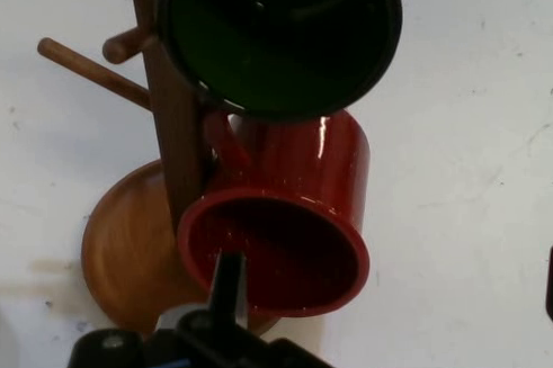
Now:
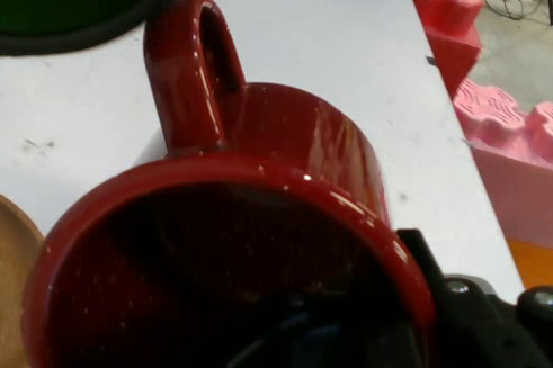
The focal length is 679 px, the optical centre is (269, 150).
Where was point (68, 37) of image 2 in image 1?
[330, 107]
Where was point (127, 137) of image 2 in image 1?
hidden
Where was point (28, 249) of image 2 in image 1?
hidden
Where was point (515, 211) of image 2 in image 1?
out of view
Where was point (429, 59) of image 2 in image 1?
out of view
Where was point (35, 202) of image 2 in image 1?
hidden
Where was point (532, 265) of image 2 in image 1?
out of view
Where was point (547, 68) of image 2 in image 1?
out of view
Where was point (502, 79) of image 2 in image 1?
out of view
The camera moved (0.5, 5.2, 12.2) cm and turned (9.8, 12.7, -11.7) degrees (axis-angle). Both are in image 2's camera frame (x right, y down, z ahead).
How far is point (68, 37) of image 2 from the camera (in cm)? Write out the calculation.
Match in image 1: (330, 107)
Lens distortion: small
Corrected for the turn = (330, 107) rotated by (-9.8, -12.7, 11.7) degrees = (175, 221)
Parallax in y = 221 − 37 = 184 px
Pixels from centre = 221 − 150 = 71 px
Depth = (focal length × move down − pixels from centre × move ahead) ÷ parallax = (679 × 5.2 − 71 × 12.2) ÷ 184 = (3530.8 − 866.2) ÷ 184 = 2664.6 ÷ 184 = 14.5 cm
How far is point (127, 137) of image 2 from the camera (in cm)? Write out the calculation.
Match in image 1: hidden, so can't triangulate
Depth ≈ 42.8 cm
